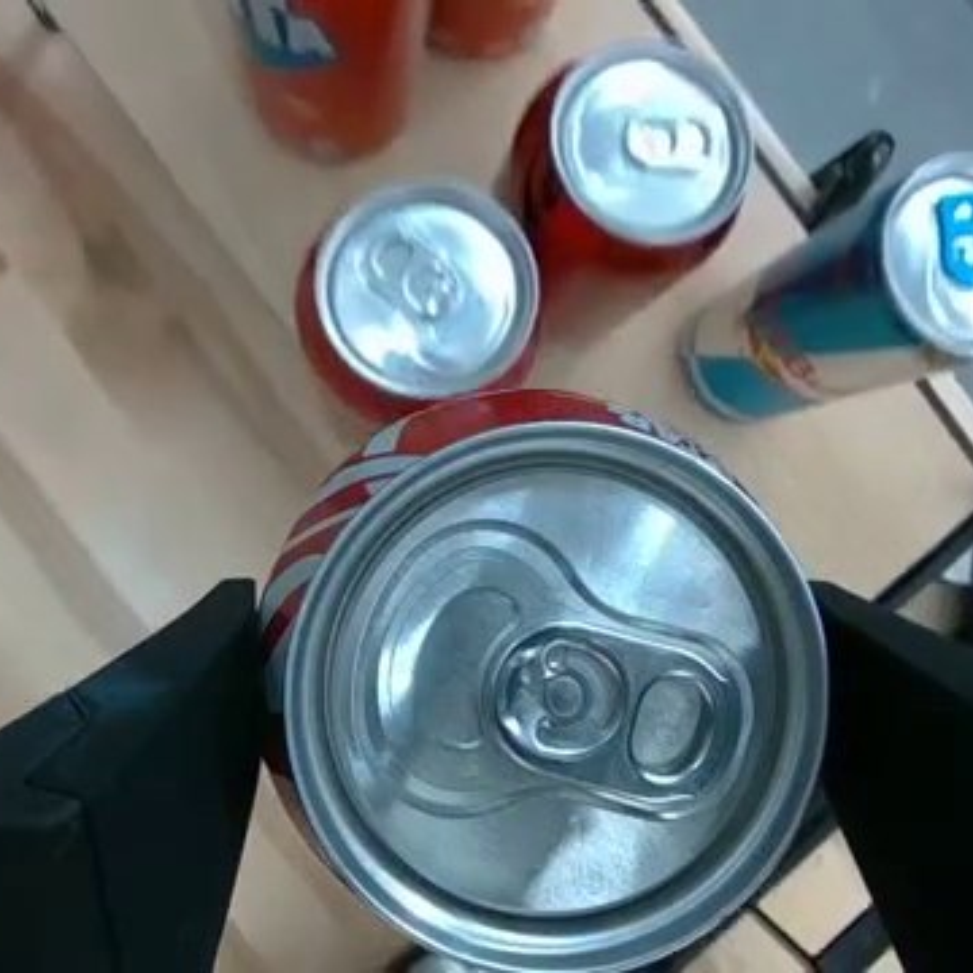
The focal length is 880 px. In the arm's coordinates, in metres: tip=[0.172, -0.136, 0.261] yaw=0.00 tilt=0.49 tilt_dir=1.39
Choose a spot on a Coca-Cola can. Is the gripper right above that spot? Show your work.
Coca-Cola can: pixel (547, 652)
Where the gripper would land: (557, 629)
Gap right in the image ≈ -0.005 m
Gap up in the image ≈ -0.001 m
Image right, in the arm's axes = (cos(yaw), sin(yaw)) = (cos(0.00), sin(0.00)) = (1.000, 0.000)
Image up, in the arm's axes = (-sin(yaw), cos(yaw)) = (0.000, 1.000)
Move = gap right × image right + gap up × image up = -0.005 × (1.000, 0.000) + (-0.001) × (0.000, 1.000) = (-0.005, -0.001) m
Goal = tip + move = (0.172, -0.136) + (-0.005, -0.001) = (0.167, -0.137) m
Distance to move = √((-0.005)² + (-0.001)²) = 0.005 m
Lined up (within 0.02 m)? 0.005 < 0.02, so yes
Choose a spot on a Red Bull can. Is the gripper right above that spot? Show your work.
Red Bull can: pixel (914, 293)
Where the gripper would land: (557, 629)
Gap right in the image ≈ 0.110 m
Gap up in the image ≈ 0.079 m
Image right, in the arm's axes = (cos(yaw), sin(yaw)) = (cos(0.00), sin(0.00)) = (1.000, 0.000)
Image up, in the arm's axes = (-sin(yaw), cos(yaw)) = (0.000, 1.000)
Move = gap right × image right + gap up × image up = 0.110 × (1.000, 0.000) + 0.079 × (0.000, 1.000) = (0.110, 0.079) m
Goal = tip + move = (0.172, -0.136) + (0.110, 0.079) = (0.282, -0.057) m
Distance to move = √(0.110² + 0.079²) = 0.135 m
Lined up (within 0.02 m)? 0.135 ≥ 0.02, so no
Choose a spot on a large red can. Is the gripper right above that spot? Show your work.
Large red can: pixel (336, 52)
Where the gripper would land: (557, 629)
Gap right in the image ≈ -0.038 m
Gap up in the image ≈ 0.159 m
Image right, in the arm's axes = (cos(yaw), sin(yaw)) = (cos(0.00), sin(0.00)) = (1.000, 0.000)
Image up, in the arm's axes = (-sin(yaw), cos(yaw)) = (0.000, 1.000)
Move = gap right × image right + gap up × image up = -0.038 × (1.000, 0.000) + 0.159 × (0.000, 1.000) = (-0.038, 0.159) m
Goal = tip + move = (0.172, -0.136) + (-0.038, 0.159) = (0.134, 0.023) m
Distance to move = √((-0.038)² + 0.159²) = 0.163 m
Lined up (within 0.02 m)? 0.163 ≥ 0.02, so no
